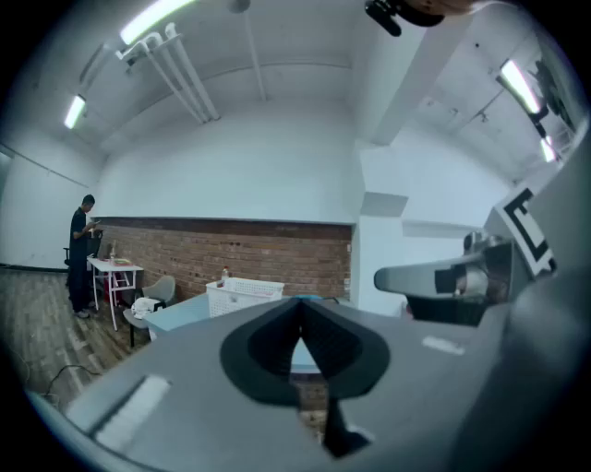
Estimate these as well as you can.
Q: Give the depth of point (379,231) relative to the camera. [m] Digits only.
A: 1.056
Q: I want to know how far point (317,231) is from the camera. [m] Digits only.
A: 1.271
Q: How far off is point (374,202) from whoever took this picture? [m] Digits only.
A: 1.007
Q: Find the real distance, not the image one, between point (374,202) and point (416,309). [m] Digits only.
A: 1.078
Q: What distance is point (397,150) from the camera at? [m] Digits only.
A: 1.120
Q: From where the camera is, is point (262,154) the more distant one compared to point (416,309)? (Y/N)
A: Y
